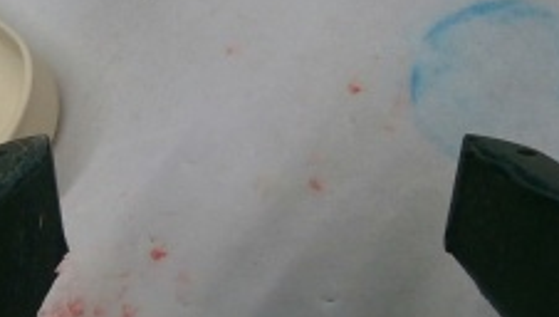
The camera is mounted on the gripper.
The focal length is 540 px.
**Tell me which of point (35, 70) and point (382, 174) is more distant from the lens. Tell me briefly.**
That's point (35, 70).

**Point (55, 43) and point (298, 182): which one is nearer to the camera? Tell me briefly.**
Point (298, 182) sits closer.

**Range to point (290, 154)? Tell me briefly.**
Point (290, 154) sits about 14.6 cm away.

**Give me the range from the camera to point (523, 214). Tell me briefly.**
About 8.4 cm from the camera.

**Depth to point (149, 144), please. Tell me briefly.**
About 15.9 cm.

